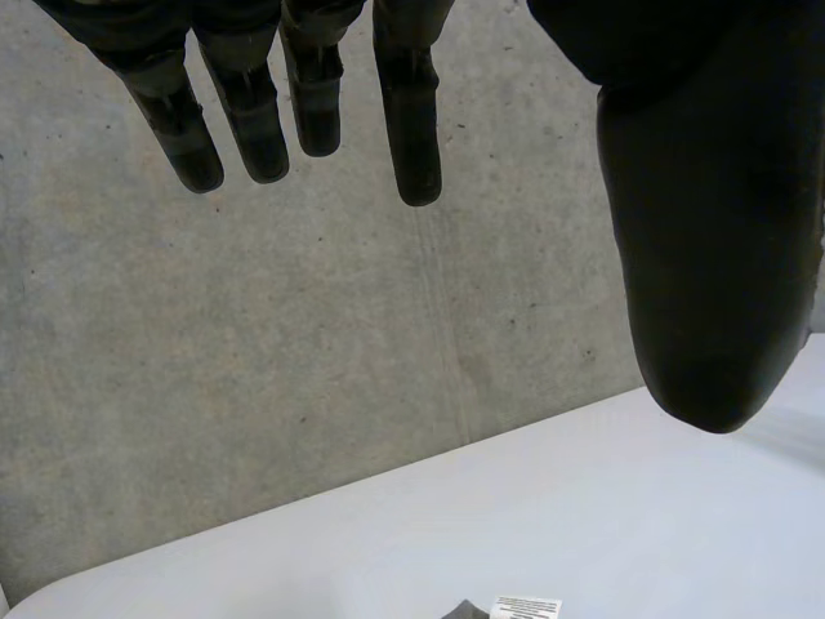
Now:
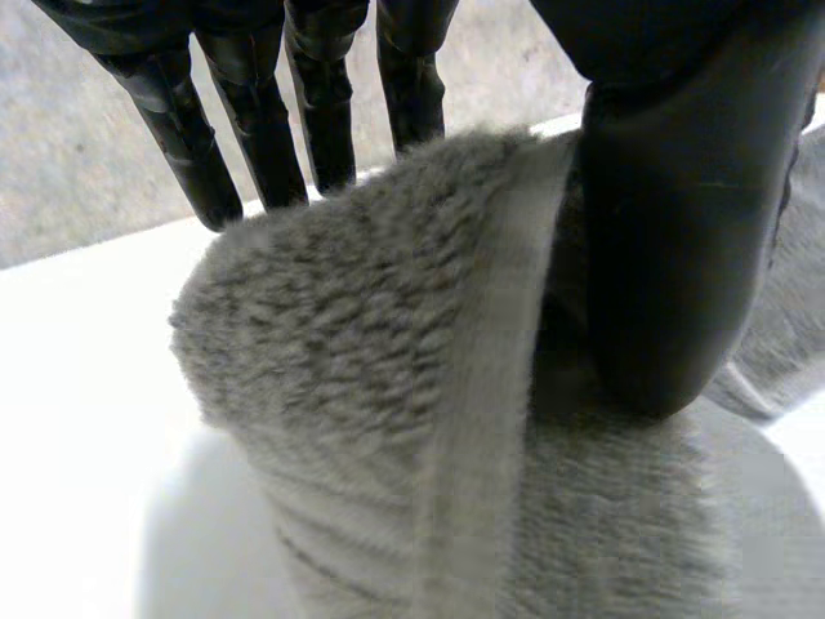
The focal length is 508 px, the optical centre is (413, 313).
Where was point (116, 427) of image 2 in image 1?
out of view
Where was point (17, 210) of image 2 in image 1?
[251, 472]
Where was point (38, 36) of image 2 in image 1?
[288, 342]
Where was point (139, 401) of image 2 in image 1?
out of view
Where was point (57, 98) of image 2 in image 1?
[293, 384]
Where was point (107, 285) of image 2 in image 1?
[320, 566]
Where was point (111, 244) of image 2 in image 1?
[316, 500]
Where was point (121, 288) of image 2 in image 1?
[333, 573]
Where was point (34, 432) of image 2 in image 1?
out of view
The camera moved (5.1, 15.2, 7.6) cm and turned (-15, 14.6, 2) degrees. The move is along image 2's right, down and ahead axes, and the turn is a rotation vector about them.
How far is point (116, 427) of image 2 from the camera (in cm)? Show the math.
In image 1: out of view, so can't triangulate
Depth ≈ 28.4 cm
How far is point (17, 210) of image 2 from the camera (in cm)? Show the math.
In image 1: (251, 472)
Lens distortion: small
With the camera's turn undone = (251, 472) rotated by (15, -14.6, -2) degrees = (109, 352)
Parallax in y = 352 − 210 = 142 px
Pixels from centre = 352 − 313 = 39 px
Depth = (focal length × move down − pixels from centre × move ahead) / parallax = (508 × 15.2 − 39 × 7.6) / 142 = (7721.6 − 296.4) / 142 = 7425.2 / 142 = 52.3 cm
